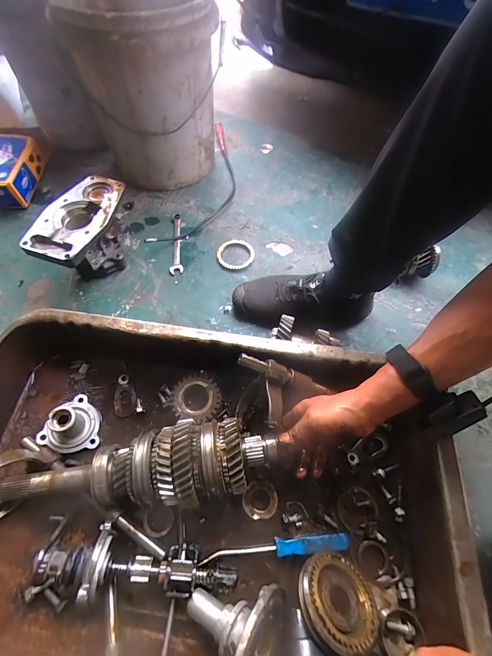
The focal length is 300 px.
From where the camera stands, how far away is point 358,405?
1.163ft

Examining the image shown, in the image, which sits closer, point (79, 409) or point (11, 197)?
point (79, 409)

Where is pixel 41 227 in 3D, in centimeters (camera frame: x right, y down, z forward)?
(-34.3, -16.8, 50.9)

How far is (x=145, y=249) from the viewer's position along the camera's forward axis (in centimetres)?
63.1

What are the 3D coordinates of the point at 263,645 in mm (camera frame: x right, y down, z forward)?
(19, 356, 340)

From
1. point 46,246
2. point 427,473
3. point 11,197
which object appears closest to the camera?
point 427,473

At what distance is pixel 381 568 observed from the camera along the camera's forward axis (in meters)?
0.39

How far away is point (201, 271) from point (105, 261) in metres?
0.18

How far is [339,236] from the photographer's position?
0.42 metres

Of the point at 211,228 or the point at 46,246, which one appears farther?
the point at 211,228

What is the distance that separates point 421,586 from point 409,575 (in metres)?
0.01

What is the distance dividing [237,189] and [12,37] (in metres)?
0.51

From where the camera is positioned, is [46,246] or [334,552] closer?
[334,552]

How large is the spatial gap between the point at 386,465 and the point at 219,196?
25.52 inches

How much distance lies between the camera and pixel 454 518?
0.34m

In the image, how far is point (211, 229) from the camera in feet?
2.24

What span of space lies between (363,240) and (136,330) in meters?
0.33

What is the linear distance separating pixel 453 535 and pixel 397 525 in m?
0.09

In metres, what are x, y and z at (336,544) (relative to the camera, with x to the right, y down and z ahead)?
(0.117, 0.279, 0.391)

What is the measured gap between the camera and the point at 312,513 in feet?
1.38

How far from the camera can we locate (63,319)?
0.44 m

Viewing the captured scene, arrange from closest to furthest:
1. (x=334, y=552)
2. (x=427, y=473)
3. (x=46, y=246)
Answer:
1. (x=334, y=552)
2. (x=427, y=473)
3. (x=46, y=246)

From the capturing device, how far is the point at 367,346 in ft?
1.84
